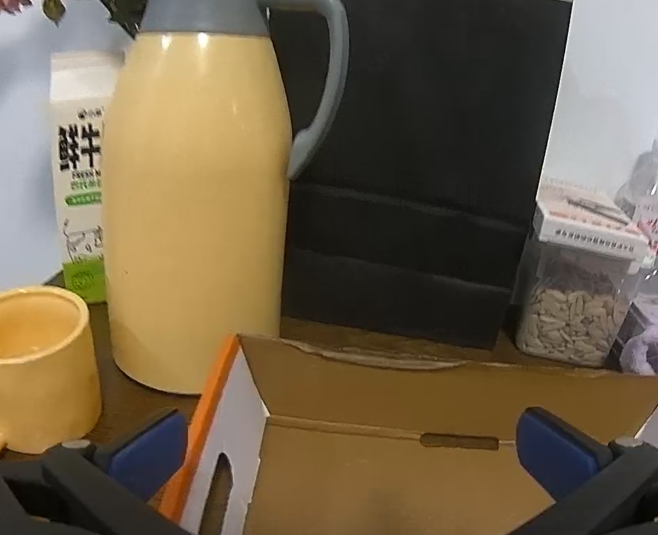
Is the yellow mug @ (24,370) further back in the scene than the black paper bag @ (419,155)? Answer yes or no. no
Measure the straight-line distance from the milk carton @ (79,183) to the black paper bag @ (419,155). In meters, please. 0.294 m
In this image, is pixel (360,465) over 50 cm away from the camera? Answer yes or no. no
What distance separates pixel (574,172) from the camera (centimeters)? 51.3 cm
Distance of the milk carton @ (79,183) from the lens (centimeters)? 41.0 cm
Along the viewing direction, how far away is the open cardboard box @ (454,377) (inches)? 12.8 in
